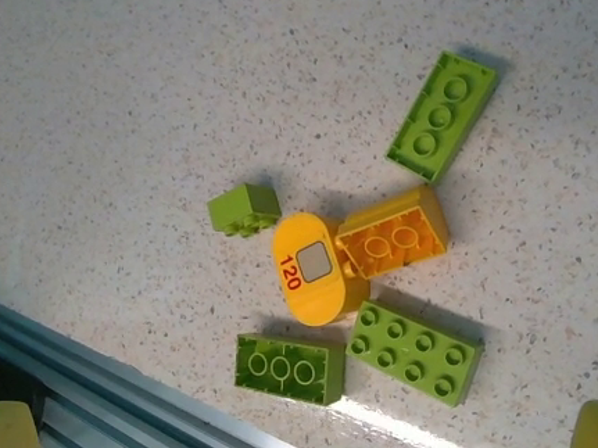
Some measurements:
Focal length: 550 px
Suppose someone pokes the orange brick @ x=393, y=237 so it slides left in the picture; does it go toward the centre or away from the centre of the frame?
Answer: toward the centre
To move the wider green brick @ x=415, y=352 off the picture by the shortest route, should it be slid left or right?
Answer: right
Suppose you tipped the photo onto its side so its top edge faced right. Which of the wider green brick @ x=415, y=352 or the orange brick @ x=393, y=237 would sit nearer the left edge?
Answer: the wider green brick
